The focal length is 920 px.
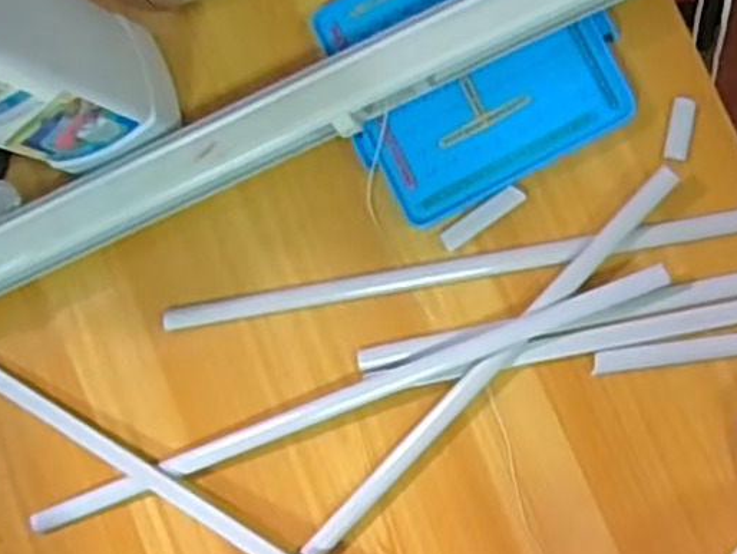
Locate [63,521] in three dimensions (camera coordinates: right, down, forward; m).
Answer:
(-0.184, 0.150, 0.599)

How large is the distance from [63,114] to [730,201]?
36.3cm

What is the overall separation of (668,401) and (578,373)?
0.053 metres

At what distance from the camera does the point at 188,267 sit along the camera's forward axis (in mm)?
592

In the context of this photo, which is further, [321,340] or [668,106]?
[321,340]

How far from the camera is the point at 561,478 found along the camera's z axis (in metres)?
0.515

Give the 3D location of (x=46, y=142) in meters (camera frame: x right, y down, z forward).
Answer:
(-0.173, -0.073, 0.534)

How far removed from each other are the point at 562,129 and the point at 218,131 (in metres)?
0.197

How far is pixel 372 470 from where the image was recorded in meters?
0.546

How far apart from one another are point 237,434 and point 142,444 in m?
0.060

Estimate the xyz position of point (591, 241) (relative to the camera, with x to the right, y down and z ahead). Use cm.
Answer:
(12.5, -2.0, 50.6)

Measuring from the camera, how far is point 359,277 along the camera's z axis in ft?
1.833

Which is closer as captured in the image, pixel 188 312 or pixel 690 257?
pixel 690 257

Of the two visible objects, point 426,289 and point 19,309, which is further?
point 19,309

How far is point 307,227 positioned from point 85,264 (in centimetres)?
14.7

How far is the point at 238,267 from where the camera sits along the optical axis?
0.584 metres

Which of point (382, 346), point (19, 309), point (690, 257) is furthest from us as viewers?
point (19, 309)

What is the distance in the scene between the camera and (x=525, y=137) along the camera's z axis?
1.731ft

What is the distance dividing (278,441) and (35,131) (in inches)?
8.61

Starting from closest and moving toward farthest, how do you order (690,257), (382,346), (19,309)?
(690,257)
(382,346)
(19,309)

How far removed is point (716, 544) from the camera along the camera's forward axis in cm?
48.5

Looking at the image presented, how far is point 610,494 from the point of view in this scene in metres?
0.506

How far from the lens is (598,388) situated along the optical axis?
0.513 m
